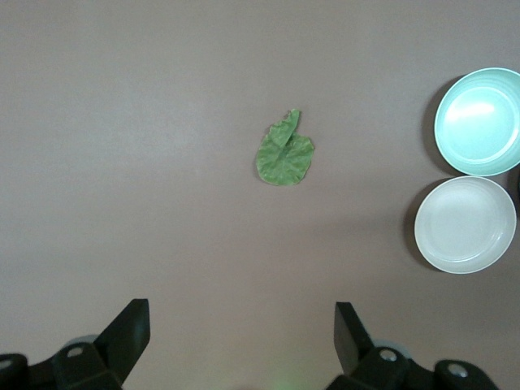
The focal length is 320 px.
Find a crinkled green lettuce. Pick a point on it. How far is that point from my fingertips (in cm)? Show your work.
Where the fingertips would meet: at (242, 317), depth ~ 16.4 cm
Crinkled green lettuce: at (284, 154), depth ~ 61.6 cm
Ahead = object depth - fingertip depth = 61.6 - 16.4 = 45.2 cm
Right of the fingertips ~ 5.4 cm
Down from the fingertips ~ -14.8 cm
Total distance = sqrt(ahead**2 + right**2 + down**2) = sqrt(45.2**2 + 5.4**2 + (-14.8)**2) = 47.9 cm
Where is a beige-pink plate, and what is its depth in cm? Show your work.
Pixel: (464, 225)
Edges: (465, 176), (465, 273)
Apparent size = 273 - 176 = 97 px
Physical size ~ 19.6 cm
Distance from the camera = focal length * physical size / apparent size = 320 * 19.6 / 97 = 64.7 cm
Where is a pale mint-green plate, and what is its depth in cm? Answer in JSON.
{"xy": [479, 121], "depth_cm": 59.7}
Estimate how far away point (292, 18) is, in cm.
58.1
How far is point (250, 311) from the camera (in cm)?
66.9
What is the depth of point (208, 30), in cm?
58.5
